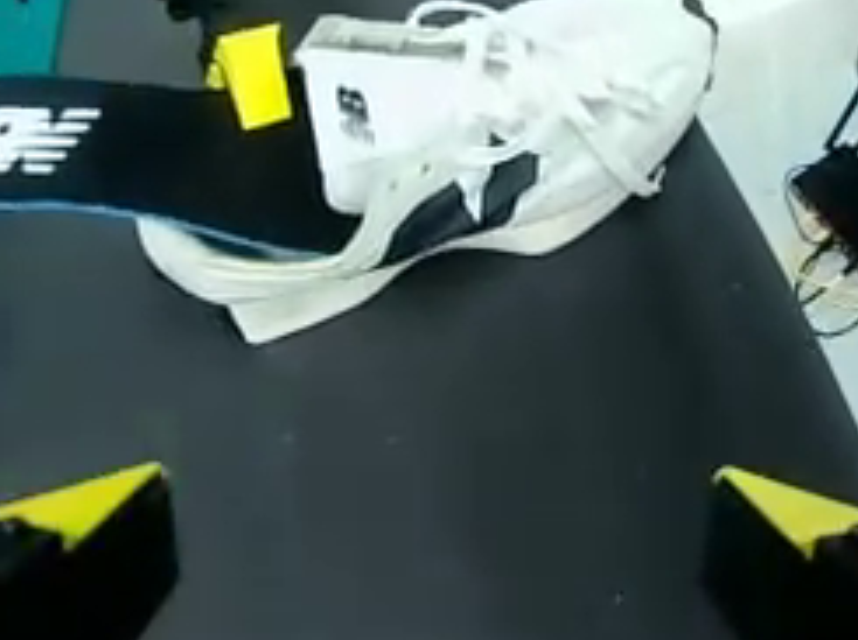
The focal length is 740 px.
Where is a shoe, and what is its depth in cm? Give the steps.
Location: (471, 127)
Endpoints: (394, 26), (463, 246)
Span in pixels = sqrt((463 - 394)^2 + (246 - 26)^2) = 231 px
True span: about 10.4 cm
Depth = focal length * true span / span in pixels = 740 * 10.4 / 231 = 33.3 cm
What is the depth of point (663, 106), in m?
0.337
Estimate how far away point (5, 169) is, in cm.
27.6
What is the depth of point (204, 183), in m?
0.290
